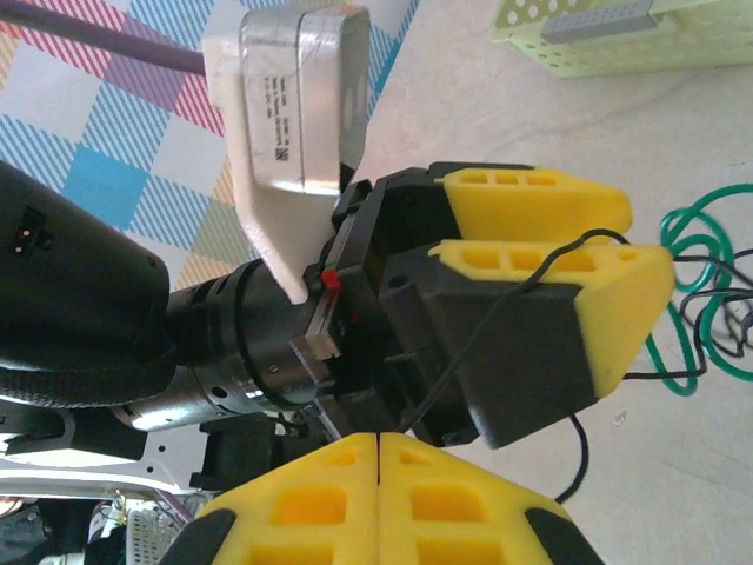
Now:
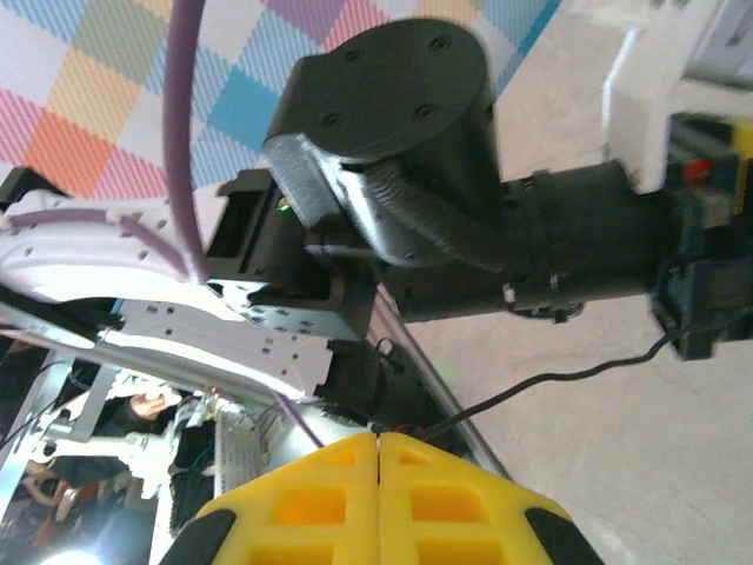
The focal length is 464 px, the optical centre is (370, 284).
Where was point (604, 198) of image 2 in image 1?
moved
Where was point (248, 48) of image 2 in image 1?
[92, 125]
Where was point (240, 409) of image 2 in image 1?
[153, 505]
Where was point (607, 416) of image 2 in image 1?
hidden
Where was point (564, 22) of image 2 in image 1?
[406, 61]
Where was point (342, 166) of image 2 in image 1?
out of view
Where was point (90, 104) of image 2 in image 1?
out of view
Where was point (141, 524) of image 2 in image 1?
out of view
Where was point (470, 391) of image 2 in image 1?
hidden
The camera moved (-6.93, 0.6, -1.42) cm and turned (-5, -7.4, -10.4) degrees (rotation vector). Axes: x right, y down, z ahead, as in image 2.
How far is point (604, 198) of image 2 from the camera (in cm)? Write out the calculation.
Same point in image 1: it moved, so can't triangulate
Depth by eye ≈ 16.8 cm
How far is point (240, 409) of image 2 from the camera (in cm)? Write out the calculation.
Same point in image 1: (153, 505)
Lens distortion: small
Without the rotation = (153, 505) rotated by (5, 7.4, 10.4) degrees = (198, 414)
Disparity in x = 198 - 240 = -42 px
Pixels from centre = 198 - 370 = -172 px
Depth = (focal length * move right - pixels from centre * move ahead) / disparity = (464 * (-6.93) - (-172) * (-1.42)) / (-42) = (-3215.52 - 244.24) / (-42) = -3459.76 / (-42) = 82.4 cm
